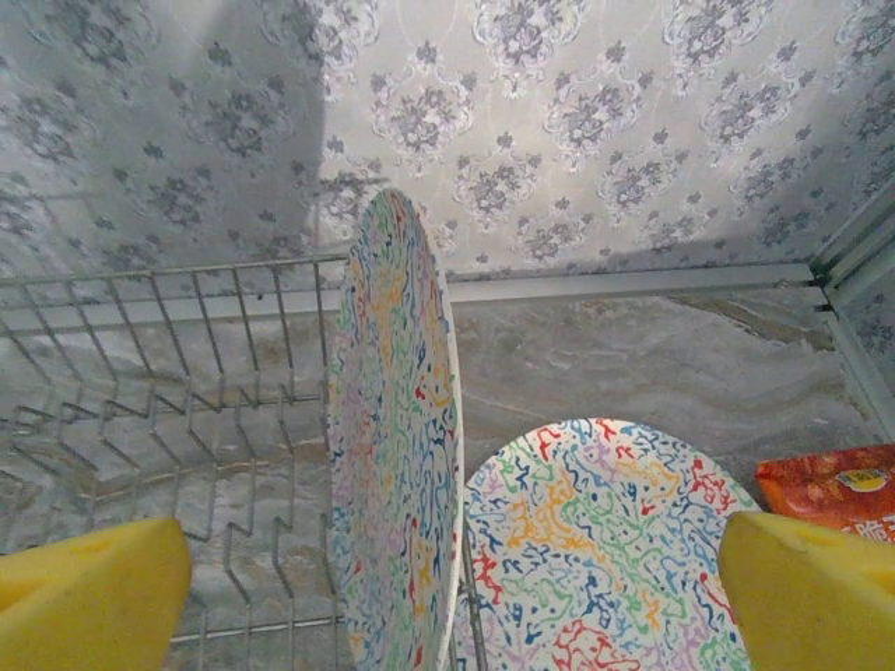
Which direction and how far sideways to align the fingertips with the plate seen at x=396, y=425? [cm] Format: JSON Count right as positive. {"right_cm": -2.5}
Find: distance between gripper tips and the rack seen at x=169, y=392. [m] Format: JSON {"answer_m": 0.393}
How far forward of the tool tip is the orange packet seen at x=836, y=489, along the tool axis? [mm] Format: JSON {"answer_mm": 221}
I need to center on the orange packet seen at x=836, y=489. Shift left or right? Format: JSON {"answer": "right"}
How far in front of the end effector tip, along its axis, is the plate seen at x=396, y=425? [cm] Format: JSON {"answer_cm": 14.2}
